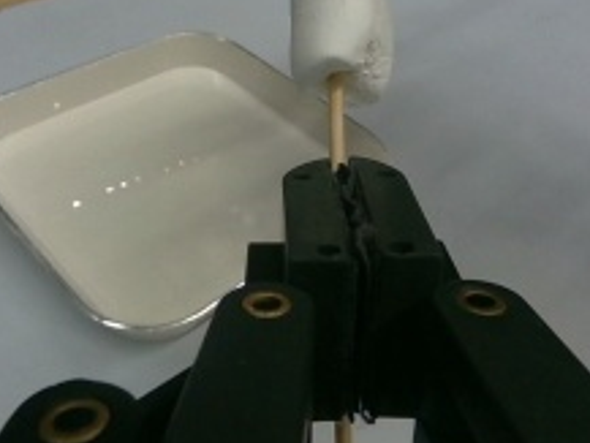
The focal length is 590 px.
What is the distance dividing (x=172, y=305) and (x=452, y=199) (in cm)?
13.9

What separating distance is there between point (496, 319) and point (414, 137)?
0.25m

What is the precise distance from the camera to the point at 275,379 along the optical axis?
60 mm

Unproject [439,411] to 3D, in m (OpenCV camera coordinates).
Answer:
(0.017, 0.023, 0.073)

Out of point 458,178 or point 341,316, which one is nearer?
point 341,316

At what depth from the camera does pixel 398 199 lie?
0.295 feet

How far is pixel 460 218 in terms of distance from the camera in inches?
10.71

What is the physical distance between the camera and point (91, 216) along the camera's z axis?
0.25m

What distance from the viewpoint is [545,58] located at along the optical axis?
37.8 centimetres

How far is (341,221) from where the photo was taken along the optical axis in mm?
87

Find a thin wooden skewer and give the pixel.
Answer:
(335,131)

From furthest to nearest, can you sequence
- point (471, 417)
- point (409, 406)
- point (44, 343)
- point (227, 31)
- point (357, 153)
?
1. point (227, 31)
2. point (357, 153)
3. point (44, 343)
4. point (409, 406)
5. point (471, 417)

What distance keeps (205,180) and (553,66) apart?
24.3 centimetres

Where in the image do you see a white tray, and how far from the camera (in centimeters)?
[44,120], 28.1 centimeters

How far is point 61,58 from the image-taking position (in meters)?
0.32

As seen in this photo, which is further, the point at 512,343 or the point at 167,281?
the point at 167,281

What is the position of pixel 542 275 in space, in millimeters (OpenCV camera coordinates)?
(105, 23, 254)

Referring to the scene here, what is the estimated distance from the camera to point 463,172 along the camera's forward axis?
0.29 metres

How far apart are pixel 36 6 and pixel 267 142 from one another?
187 mm
